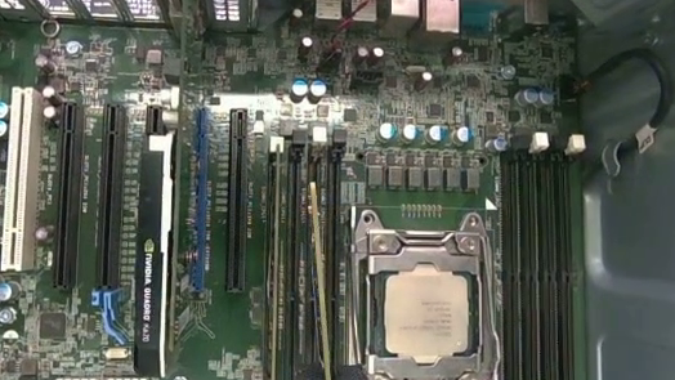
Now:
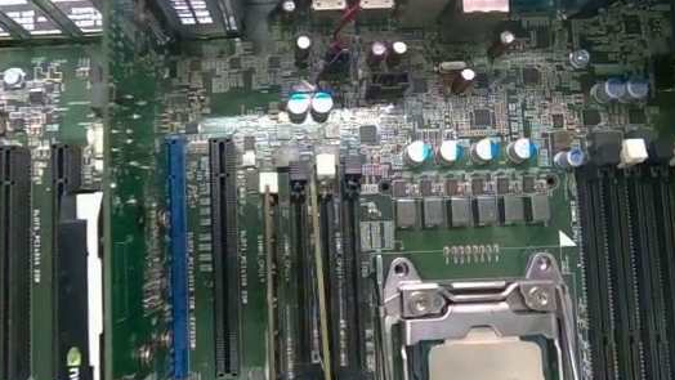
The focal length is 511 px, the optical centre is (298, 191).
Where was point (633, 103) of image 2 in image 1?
[543, 108]
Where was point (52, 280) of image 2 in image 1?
[99, 211]
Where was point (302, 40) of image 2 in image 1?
[306, 40]
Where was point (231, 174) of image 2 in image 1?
[245, 138]
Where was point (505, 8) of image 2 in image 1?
[456, 30]
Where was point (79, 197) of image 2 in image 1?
[151, 138]
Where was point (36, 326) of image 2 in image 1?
[82, 247]
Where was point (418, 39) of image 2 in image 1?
[391, 47]
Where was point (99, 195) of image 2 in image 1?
[170, 136]
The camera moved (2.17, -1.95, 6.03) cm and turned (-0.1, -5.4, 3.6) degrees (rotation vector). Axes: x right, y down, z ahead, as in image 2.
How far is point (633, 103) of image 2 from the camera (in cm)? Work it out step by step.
Match in image 1: (543, 108)
Lens distortion: small
Corrected for the turn = (543, 108) rotated by (0.1, 5.4, -3.6) degrees = (599, 85)
Disparity in x = 599 - 633 = -34 px
Pixels from centre = 599 - 298 = 301 px
Depth = (focal length * move right - pixels from centre * move ahead) / disparity = (511 * 2.17 - 301 * 6.03) / (-34) = (1108.87 - 1815.03) / (-34) = -706.16 / (-34) = 20.8 cm
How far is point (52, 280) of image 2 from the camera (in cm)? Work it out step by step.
Match in image 1: (99, 211)
Lens distortion: small
Corrected for the turn = (99, 211) rotated by (0.1, 5.4, -3.6) degrees = (154, 220)
Disparity in x = 154 - 52 = 102 px
Pixels from centre = 154 - 298 = -144 px
Depth = (focal length * move right - pixels from centre * move ahead) / disparity = (511 * 2.17 - (-144) * 6.03) / 102 = (1108.87 - (-868.32)) / 102 = 1977.19 / 102 = 19.4 cm
